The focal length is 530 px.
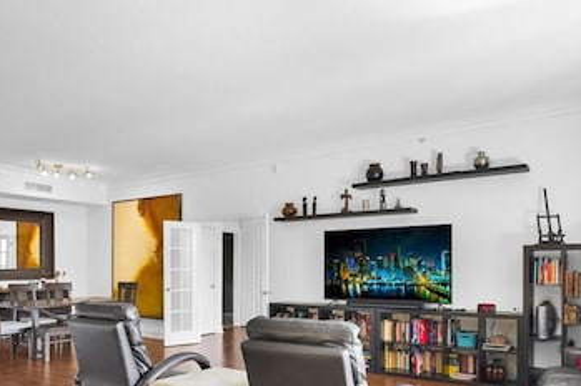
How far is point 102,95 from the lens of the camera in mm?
4746

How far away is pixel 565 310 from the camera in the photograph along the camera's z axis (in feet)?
17.8

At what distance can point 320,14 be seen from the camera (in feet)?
11.3

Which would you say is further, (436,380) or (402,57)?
(436,380)

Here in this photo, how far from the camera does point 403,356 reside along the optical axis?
611 cm

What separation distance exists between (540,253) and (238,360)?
139 inches

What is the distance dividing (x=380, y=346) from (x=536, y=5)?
153 inches

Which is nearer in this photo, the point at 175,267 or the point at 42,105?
the point at 42,105

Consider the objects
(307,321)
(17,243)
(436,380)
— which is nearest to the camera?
(307,321)

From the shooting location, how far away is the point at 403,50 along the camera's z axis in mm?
4139

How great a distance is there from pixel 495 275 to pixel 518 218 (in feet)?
2.09

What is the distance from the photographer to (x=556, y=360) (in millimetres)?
5639

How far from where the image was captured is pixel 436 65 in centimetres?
451

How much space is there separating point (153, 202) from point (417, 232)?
4.69 m

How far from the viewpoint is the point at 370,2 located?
3.35 m

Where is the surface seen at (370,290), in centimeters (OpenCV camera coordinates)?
(93, 119, 651)

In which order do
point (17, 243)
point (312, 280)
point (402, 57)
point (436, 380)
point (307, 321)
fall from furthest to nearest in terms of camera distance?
point (17, 243) > point (312, 280) > point (436, 380) > point (402, 57) > point (307, 321)

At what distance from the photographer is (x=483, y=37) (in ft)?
13.2

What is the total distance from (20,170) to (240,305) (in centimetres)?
429

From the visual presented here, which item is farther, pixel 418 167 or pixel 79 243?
pixel 79 243

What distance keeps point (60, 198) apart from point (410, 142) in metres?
5.80

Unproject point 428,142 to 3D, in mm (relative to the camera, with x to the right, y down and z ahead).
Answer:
(1553, -557, 6549)

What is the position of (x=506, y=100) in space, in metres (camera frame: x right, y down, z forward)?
(2.04, -0.86, 5.62)
